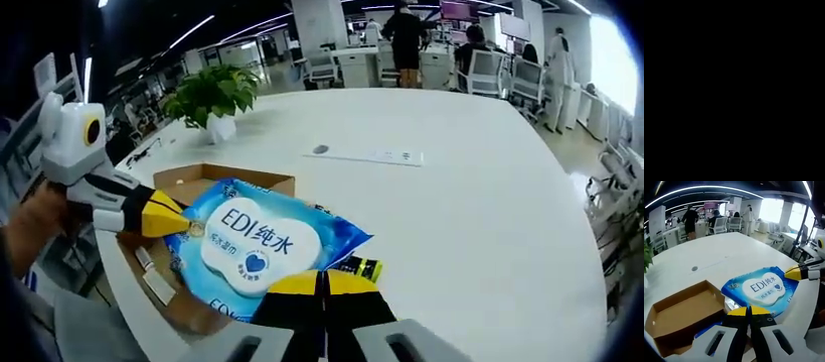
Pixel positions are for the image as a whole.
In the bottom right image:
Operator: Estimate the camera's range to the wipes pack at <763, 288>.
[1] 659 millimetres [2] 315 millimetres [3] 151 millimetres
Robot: [3] 151 millimetres
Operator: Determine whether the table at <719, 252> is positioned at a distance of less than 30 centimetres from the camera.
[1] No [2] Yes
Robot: [1] No
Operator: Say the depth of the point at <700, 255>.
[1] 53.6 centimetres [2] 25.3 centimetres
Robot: [1] 53.6 centimetres
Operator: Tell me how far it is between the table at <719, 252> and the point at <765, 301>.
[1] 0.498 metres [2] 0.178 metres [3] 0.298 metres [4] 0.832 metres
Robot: [1] 0.498 metres
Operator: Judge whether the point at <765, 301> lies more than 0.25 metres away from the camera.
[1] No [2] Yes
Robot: [1] No
